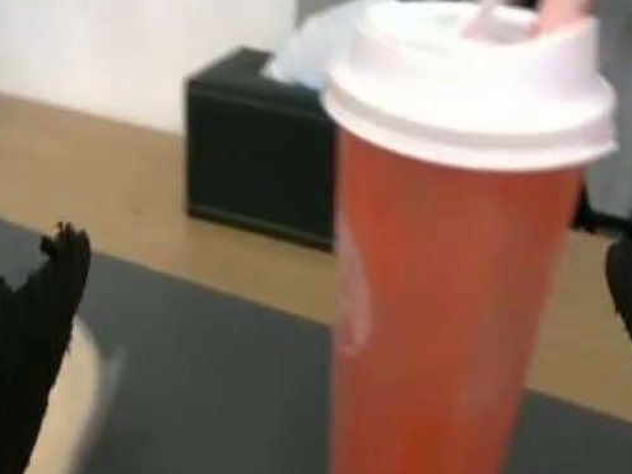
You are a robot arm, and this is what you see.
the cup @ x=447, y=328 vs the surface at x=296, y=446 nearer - The cup @ x=447, y=328.
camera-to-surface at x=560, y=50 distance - 168 mm.
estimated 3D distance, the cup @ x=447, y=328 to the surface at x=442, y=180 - 37 mm.
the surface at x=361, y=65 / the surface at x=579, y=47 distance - 61 mm.
